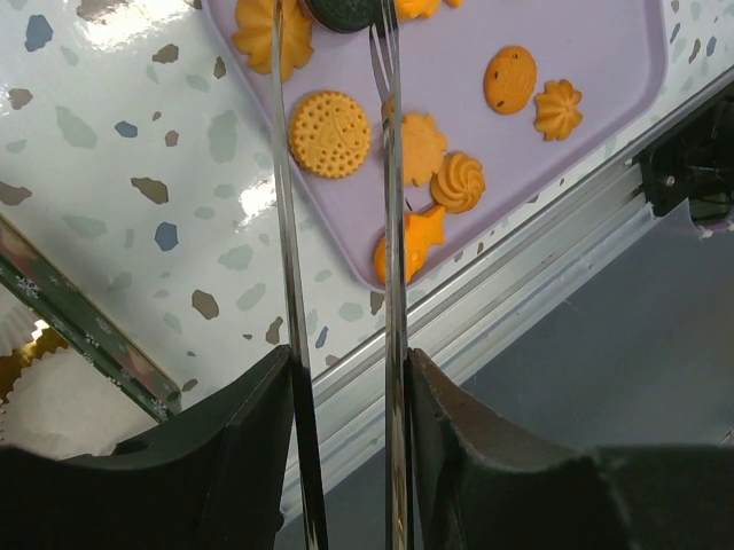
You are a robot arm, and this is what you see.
**Question:** From the middle of the image, which direction, right or left, should a sideways sweep go so that it meets the orange flower cookie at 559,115 on its way to the border?
**Answer:** right

**Question:** If the gripper moved left, as seen from its wrist camera, would that carry it toward the orange flower cookie?
**Answer:** no

**Question:** To spot the tray at 602,45 near the end of an edge-to-edge sweep of the photo, should the sweep begin at the right or left edge?
**Answer:** left

**Question:** Does the part of the tray at 602,45 lie within pixel columns width / 2 to width?
**Answer:** yes

